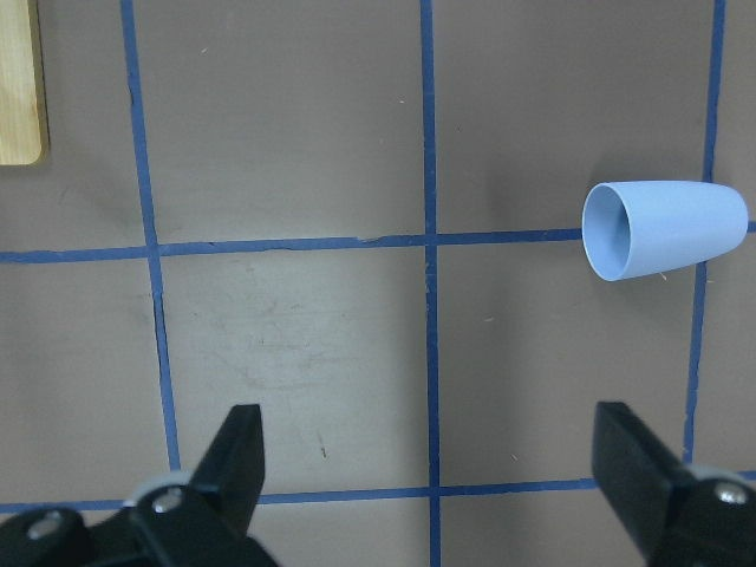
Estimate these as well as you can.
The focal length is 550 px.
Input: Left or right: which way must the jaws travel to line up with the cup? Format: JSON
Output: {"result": "right"}
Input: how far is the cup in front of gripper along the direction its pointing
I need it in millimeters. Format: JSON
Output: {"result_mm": 264}
